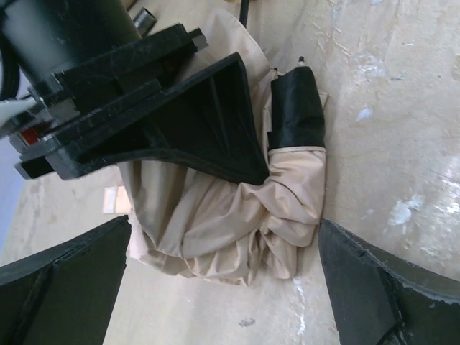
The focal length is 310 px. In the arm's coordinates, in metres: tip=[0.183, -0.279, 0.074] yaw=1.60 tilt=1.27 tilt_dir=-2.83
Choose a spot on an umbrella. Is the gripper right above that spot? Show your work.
Umbrella: at (292, 195)
Where the gripper would land: (268, 233)
Gap right in the picture ≈ 0.017 m
Gap up in the picture ≈ 0.019 m
Picture right, in the arm's axes = (cos(yaw), sin(yaw)) = (cos(1.60), sin(1.60)) = (-0.029, 1.000)
Picture up, in the arm's axes = (-sin(yaw), cos(yaw)) = (-1.000, -0.029)
Move = gap right × picture right + gap up × picture up = 0.017 × (-0.029, 1.000) + 0.019 × (-1.000, -0.029) = (-0.019, 0.016) m
Target = tip + move = (0.183, -0.279) + (-0.019, 0.016) = (0.164, -0.263) m
Length of the move = √((-0.019)² + 0.016²) = 0.025 m
Lined up (within 0.02 m)? 0.025 ≥ 0.02, so no
